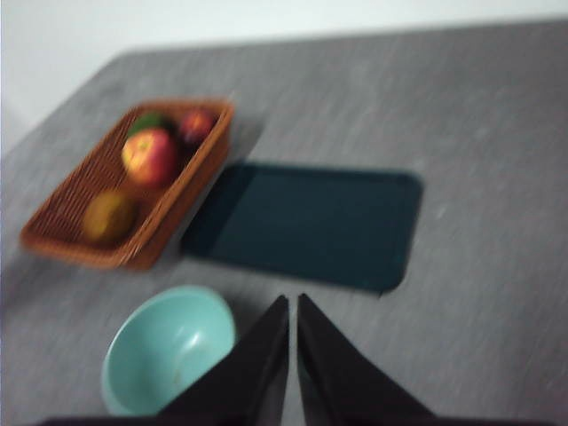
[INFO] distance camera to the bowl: 393 millimeters
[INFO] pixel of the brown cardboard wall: Can't see any brown cardboard wall
